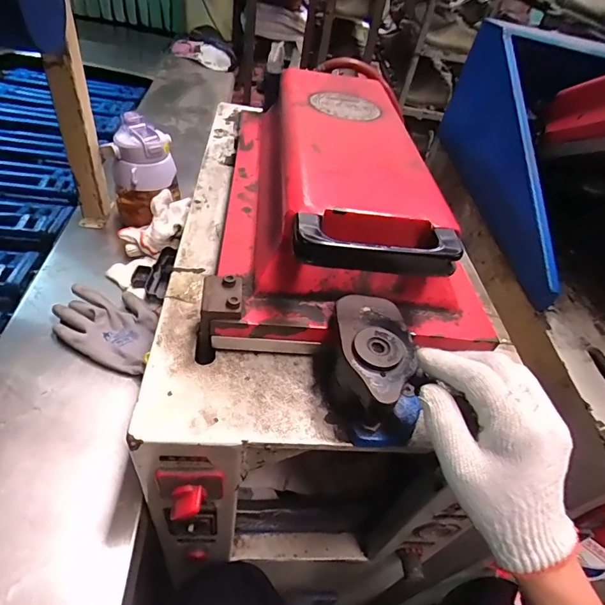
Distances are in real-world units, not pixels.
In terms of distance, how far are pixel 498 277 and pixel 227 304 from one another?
17.08 inches

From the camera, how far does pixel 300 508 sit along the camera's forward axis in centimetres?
60.6

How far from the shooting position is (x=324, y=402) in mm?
385

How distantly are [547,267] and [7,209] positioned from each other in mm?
902

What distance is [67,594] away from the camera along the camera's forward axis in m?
0.380

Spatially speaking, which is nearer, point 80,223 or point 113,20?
point 80,223

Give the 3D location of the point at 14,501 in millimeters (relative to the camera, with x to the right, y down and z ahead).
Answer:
(-295, 204, 422)

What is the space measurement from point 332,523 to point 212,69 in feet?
4.692

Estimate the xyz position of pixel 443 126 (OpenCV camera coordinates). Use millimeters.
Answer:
(292, -363, 853)

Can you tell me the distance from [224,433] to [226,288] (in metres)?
0.130

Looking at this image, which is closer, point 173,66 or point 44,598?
point 44,598

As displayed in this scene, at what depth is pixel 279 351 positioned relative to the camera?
41.5 cm

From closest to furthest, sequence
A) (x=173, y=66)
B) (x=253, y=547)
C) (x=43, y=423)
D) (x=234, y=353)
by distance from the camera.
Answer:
(x=234, y=353) → (x=43, y=423) → (x=253, y=547) → (x=173, y=66)

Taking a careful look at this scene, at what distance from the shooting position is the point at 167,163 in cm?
70.2

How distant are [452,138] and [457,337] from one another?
0.538m

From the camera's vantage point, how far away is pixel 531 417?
27.8 centimetres

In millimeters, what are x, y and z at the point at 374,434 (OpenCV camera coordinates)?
(62, 112, 352)

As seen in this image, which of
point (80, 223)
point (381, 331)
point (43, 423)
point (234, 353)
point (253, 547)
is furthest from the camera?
point (80, 223)

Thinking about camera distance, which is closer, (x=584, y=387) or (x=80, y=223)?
(x=584, y=387)

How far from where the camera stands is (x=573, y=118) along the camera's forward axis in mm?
680

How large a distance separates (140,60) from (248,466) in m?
1.844

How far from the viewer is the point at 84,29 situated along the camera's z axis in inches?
63.64

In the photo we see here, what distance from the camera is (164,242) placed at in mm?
666
